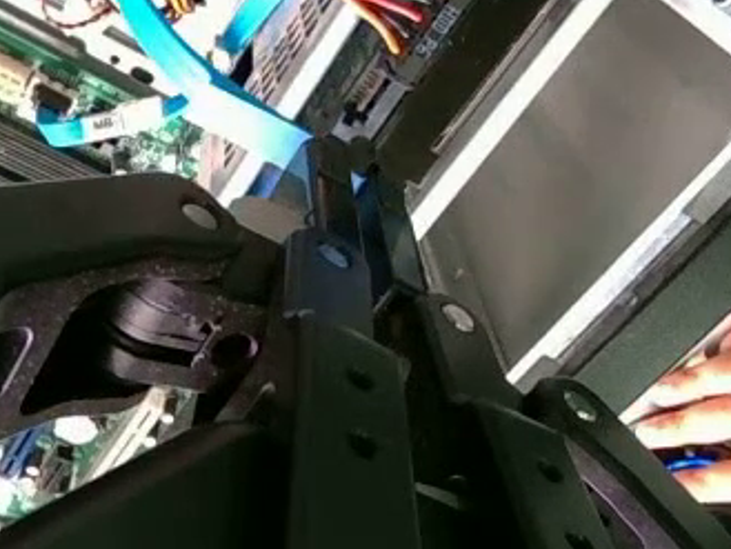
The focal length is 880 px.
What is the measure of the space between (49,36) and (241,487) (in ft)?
0.889

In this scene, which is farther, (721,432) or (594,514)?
(721,432)

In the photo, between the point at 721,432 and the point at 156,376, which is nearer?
the point at 156,376

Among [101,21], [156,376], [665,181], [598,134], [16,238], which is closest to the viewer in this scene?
[16,238]

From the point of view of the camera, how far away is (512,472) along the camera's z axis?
0.305ft

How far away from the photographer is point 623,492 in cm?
11.3

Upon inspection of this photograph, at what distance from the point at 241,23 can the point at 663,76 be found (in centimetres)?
11.9

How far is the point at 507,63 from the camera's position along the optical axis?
187 mm

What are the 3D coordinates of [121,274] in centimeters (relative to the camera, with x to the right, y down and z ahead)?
(-2.8, 0.0, 9.8)

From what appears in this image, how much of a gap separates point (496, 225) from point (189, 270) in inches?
8.06

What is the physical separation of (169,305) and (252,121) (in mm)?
61

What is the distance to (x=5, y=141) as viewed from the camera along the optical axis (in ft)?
1.045

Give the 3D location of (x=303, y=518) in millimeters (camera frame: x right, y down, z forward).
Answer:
(-5, 20, 72)

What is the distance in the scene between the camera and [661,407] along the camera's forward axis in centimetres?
45.8

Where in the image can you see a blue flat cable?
(152,25)

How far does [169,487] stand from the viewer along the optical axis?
3.06 inches

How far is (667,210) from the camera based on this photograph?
195 mm

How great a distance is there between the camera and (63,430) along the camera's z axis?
1.320ft
